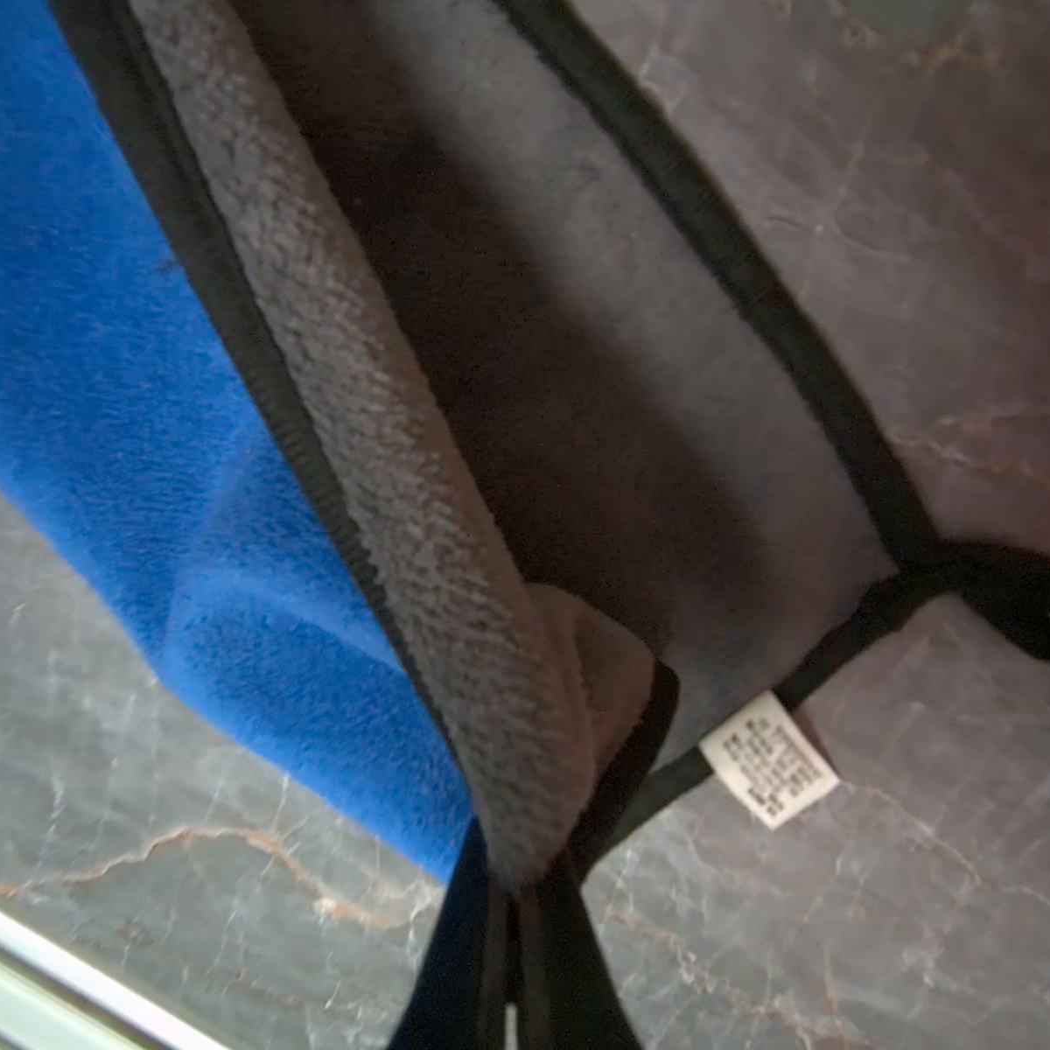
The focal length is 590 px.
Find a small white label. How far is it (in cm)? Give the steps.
Pixel: (771, 759)
Opposite edges: (730, 717), (803, 809)
Size in pixels = √((803 − 730)² + (809 − 717)²) = 117 px
Physical size ≈ 3.1 cm
Depth = focal length × physical size ÷ size in pixels = 590 × 3.1 ÷ 117 = 15.6 cm
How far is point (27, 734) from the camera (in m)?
0.158
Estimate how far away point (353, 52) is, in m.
0.120
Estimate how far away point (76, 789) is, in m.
0.161
